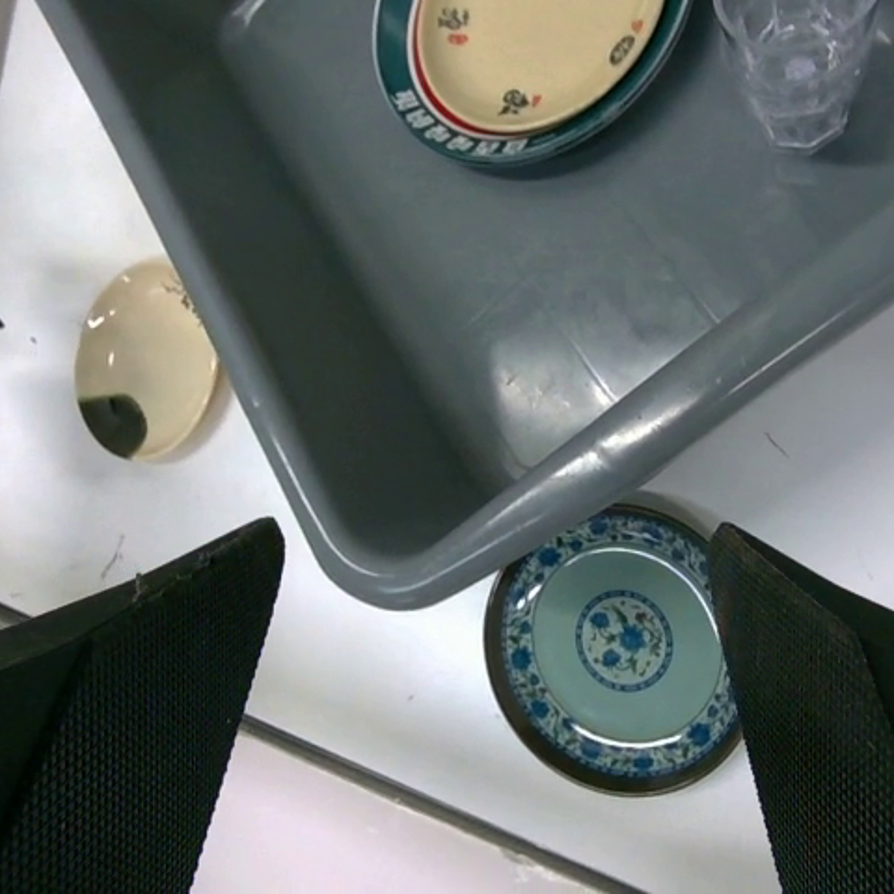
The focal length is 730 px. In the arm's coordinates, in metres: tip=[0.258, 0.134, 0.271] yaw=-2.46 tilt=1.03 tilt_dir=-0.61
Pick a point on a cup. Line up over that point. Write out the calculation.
Cup: at (796, 54)
Where the gripper would land: (721, 524)
Gap right in the image ≈ 0.050 m
Gap up in the image ≈ 0.200 m
Image right, in the arm's axes = (cos(yaw), sin(yaw)) = (cos(-2.46), sin(-2.46)) = (-0.777, -0.630)
Image up, in the arm's axes = (-sin(yaw), cos(yaw)) = (0.630, -0.777)
Move = gap right × image right + gap up × image up = 0.050 × (-0.777, -0.630) + 0.200 × (0.630, -0.777) = (0.087, -0.187) m
New position = tip + move = (0.258, 0.134) + (0.087, -0.187) = (0.345, -0.053) m
Distance to move = √(0.087² + (-0.187)²) = 0.206 m
Already lined up (within 0.02 m)? 0.206 ≥ 0.02, so no
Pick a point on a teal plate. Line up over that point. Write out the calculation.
Teal plate: at (487, 149)
Where the gripper would land: (721, 524)
Gap right in the image ≈ -0.121 m
Gap up in the image ≈ 0.214 m
Image right, in the arm's axes = (cos(yaw), sin(yaw)) = (cos(-2.46), sin(-2.46)) = (-0.777, -0.630)
Image up, in the arm's axes = (-sin(yaw), cos(yaw)) = (0.630, -0.777)
Move = gap right × image right + gap up × image up = -0.121 × (-0.777, -0.630) + 0.214 × (0.630, -0.777) = (0.229, -0.090) m
New position = tip + move = (0.258, 0.134) + (0.229, -0.090) = (0.487, 0.044) m
Distance to move = √(0.229² + (-0.090)²) = 0.246 m
Already lined up (within 0.02 m)? 0.246 ≥ 0.02, so no
